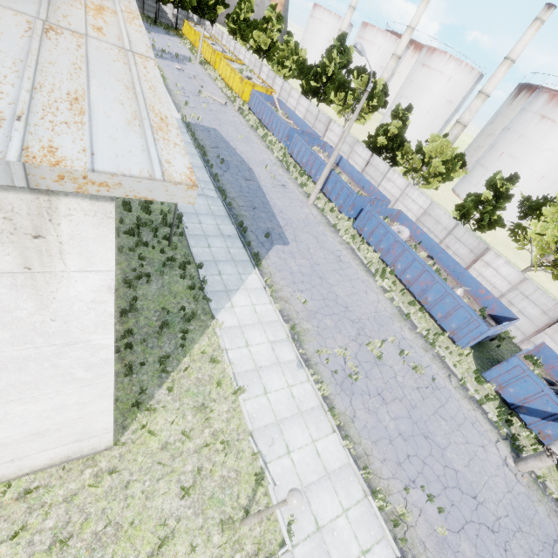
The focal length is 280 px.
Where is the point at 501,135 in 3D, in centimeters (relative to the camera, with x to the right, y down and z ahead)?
(3620, -2331, 4534)

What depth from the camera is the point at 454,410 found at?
13.1 metres

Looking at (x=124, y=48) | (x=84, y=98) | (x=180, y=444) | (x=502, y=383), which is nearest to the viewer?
(x=84, y=98)

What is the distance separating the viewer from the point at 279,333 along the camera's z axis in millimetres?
12328

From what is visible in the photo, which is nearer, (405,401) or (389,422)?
(389,422)

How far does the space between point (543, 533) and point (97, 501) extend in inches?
603

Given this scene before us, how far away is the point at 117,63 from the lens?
324cm

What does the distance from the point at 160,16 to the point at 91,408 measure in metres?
84.2

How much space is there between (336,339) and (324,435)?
4547 mm

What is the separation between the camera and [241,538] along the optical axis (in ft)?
23.3

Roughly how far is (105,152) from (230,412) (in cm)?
883

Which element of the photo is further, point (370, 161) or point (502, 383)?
point (370, 161)

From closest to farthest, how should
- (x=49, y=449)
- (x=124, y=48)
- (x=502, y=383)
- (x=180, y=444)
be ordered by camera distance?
(x=124, y=48)
(x=49, y=449)
(x=180, y=444)
(x=502, y=383)

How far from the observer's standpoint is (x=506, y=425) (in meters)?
13.8

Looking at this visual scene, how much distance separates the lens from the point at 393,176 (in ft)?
90.3

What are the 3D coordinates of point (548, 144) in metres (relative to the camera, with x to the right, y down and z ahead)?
(38.72, -19.33, 40.03)

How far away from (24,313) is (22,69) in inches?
95.3

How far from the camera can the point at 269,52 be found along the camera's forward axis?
2040 inches

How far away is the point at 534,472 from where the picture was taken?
12.3m

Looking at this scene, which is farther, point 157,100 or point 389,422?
point 389,422

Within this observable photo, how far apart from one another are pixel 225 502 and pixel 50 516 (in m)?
3.93

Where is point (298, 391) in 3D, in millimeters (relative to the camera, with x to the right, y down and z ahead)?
(750, 4319, 10672)

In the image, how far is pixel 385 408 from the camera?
38.3 ft
